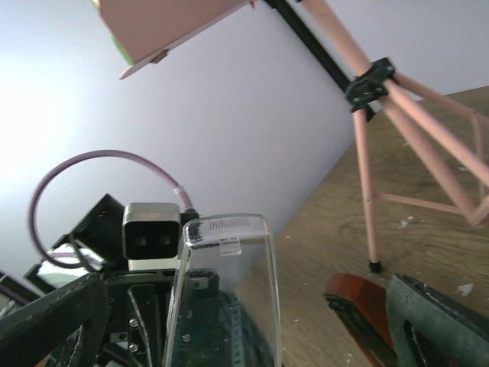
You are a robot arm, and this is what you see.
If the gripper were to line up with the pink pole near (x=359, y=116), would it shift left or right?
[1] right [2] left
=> 1
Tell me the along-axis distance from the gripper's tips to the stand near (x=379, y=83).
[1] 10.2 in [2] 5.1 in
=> 1
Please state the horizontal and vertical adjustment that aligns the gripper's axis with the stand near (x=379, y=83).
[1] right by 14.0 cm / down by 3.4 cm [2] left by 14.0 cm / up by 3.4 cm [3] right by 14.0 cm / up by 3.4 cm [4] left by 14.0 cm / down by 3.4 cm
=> 3
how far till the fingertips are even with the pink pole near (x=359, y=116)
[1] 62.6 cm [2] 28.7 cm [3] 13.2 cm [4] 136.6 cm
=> 2
